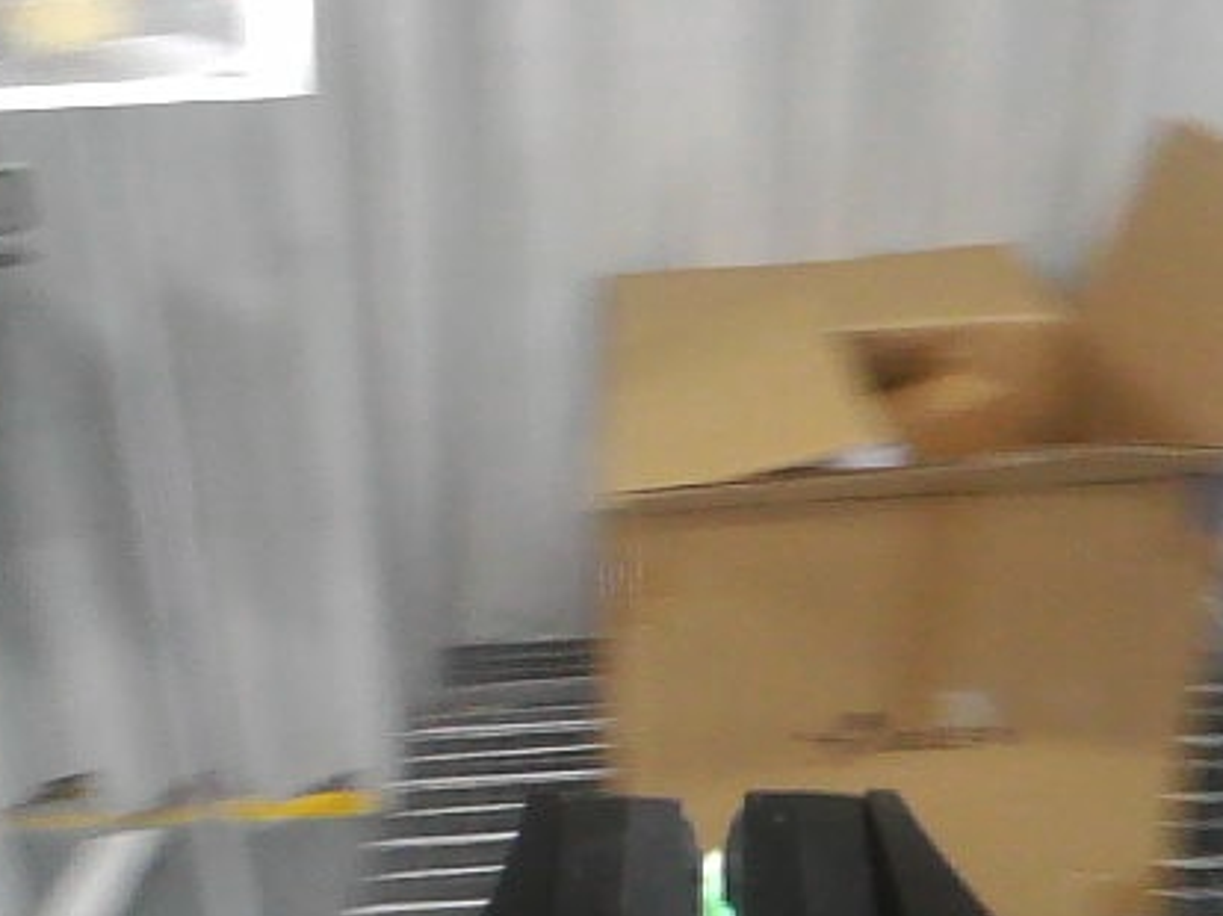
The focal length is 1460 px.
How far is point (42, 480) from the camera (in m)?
1.645
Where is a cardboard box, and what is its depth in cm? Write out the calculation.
Position in the image: (964, 627)
Opposite edges: (603, 452), (1219, 545)
Apparent size = sqrt((1219 - 603)^2 + (545 - 452)^2) = 623 px
Physical size: about 47.7 cm
Distance = focal length * physical size / apparent size = 1460 * 47.7 / 623 = 111.8 cm
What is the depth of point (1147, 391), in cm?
128.2
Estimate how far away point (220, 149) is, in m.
1.499
